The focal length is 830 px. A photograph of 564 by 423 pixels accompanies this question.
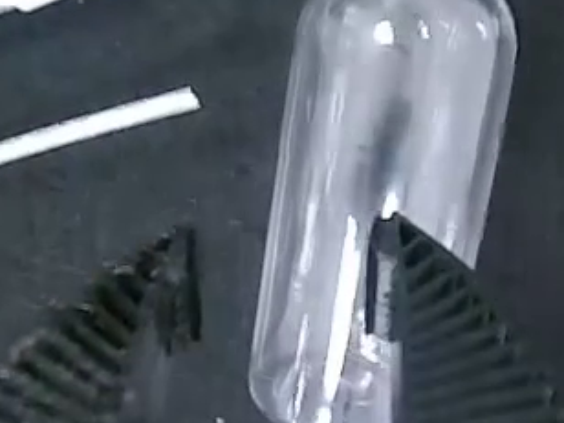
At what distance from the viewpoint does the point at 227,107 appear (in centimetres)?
18.5

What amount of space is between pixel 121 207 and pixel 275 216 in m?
0.038

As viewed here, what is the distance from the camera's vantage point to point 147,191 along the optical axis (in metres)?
0.190

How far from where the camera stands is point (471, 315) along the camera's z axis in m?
0.111

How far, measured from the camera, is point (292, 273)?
17.2 centimetres

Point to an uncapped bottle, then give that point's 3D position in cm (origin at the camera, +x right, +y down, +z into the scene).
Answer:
[411, 79], at (2.3, -2.4, 15.0)

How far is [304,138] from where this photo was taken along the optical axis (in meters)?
0.165

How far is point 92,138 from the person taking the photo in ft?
0.608

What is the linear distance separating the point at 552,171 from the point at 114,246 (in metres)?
0.102

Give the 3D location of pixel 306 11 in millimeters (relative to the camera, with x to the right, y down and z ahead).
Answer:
(5, -40, 164)

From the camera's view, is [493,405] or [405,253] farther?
[405,253]

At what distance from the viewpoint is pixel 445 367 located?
0.102 metres

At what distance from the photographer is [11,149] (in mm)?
183

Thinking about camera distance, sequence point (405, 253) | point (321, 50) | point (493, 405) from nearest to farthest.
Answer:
point (493, 405) → point (405, 253) → point (321, 50)

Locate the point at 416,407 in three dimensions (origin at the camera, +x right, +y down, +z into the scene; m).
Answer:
(0.015, 0.022, 0.097)

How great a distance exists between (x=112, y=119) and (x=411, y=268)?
0.087 m

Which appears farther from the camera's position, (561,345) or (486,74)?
(561,345)

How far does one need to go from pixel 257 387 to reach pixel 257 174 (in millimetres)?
47
